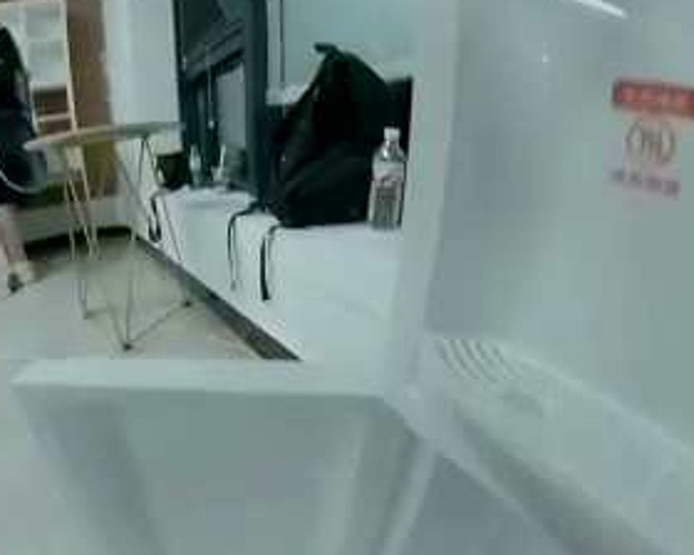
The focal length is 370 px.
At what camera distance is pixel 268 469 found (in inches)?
10.03

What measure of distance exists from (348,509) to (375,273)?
1.708ft

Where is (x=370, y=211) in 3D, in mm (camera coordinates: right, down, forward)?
(63, -173, 1032)

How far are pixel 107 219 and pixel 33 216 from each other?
0.650m

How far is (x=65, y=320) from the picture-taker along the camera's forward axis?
4.220 feet

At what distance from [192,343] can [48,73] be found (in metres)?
2.840

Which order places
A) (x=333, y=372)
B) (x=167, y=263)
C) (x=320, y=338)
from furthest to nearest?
1. (x=167, y=263)
2. (x=320, y=338)
3. (x=333, y=372)

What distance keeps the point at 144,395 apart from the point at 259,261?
0.906 metres

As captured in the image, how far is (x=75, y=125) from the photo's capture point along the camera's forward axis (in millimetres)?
2552

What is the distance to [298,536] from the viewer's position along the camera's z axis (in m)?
0.290

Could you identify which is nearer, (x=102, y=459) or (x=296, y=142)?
(x=102, y=459)

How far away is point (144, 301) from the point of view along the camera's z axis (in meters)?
1.544

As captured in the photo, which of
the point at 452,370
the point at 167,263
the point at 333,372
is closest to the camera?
the point at 452,370

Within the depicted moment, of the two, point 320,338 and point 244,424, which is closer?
point 244,424

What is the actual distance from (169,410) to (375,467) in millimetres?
161

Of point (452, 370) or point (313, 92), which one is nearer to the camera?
point (452, 370)

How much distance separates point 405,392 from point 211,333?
119.9 cm

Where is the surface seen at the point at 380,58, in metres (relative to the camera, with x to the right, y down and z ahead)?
(0.124, -0.681, 1.174)

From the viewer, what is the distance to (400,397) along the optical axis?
0.239 m

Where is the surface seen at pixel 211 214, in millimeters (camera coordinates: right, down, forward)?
(-477, -245, 1331)

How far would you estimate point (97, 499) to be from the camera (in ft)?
0.803

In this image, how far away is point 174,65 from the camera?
2.197 metres

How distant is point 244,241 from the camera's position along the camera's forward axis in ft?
3.834
